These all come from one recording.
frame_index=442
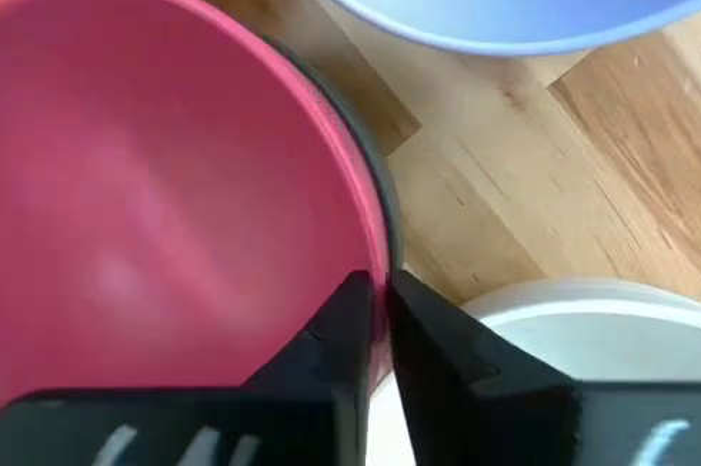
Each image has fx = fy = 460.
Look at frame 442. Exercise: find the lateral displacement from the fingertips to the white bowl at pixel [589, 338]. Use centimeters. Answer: 8 centimeters to the right
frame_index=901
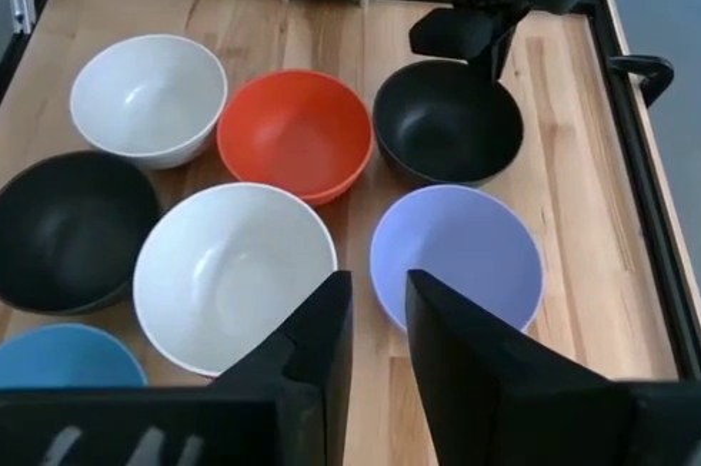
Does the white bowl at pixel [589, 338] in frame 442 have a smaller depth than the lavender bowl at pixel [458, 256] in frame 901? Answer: yes
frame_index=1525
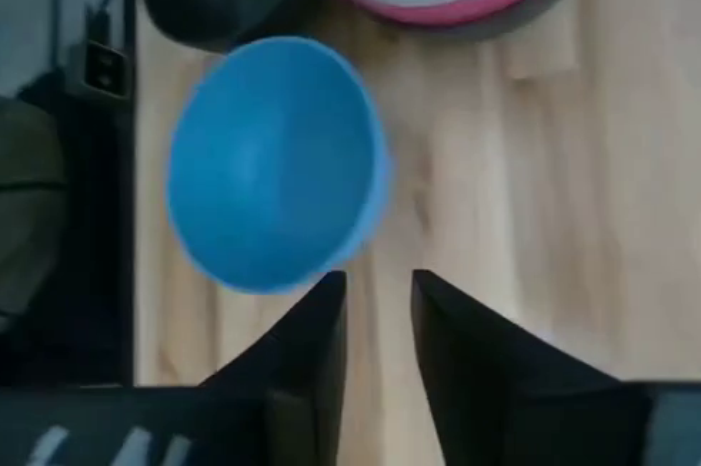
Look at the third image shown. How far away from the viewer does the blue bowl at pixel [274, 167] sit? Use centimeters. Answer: approx. 34 centimeters
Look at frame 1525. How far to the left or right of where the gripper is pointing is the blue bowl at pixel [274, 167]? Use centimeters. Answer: 6 centimeters to the left
